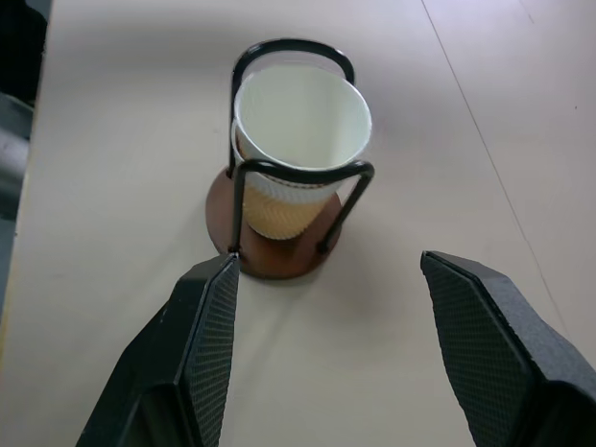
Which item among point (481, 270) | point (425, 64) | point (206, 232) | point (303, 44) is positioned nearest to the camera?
point (481, 270)

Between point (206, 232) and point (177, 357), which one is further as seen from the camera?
point (206, 232)

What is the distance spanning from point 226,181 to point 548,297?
28.2 centimetres

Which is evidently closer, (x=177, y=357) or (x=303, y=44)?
(x=177, y=357)

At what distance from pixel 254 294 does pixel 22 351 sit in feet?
0.48

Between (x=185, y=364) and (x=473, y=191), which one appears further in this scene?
(x=473, y=191)

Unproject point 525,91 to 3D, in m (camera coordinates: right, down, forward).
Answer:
(0.252, -0.146, 0.422)

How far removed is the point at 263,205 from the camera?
222 millimetres

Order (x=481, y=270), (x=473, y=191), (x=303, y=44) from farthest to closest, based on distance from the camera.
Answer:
(x=473, y=191), (x=303, y=44), (x=481, y=270)

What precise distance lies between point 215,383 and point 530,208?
14.40 inches

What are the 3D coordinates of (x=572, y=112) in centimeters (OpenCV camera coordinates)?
(30.4, -12.3, 42.1)

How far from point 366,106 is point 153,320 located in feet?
0.54

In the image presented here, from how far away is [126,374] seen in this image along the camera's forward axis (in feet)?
0.20

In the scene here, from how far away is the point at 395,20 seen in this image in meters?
0.43

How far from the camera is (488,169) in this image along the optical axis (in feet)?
1.19

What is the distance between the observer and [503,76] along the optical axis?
425 mm

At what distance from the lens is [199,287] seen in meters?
0.07

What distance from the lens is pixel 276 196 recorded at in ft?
0.67

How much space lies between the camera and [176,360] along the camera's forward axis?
2.40 inches

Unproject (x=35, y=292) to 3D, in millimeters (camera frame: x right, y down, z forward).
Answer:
(-171, 45, 242)

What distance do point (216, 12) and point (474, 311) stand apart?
397 millimetres

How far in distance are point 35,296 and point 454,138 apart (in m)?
0.37

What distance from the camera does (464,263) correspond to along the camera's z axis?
0.290 ft
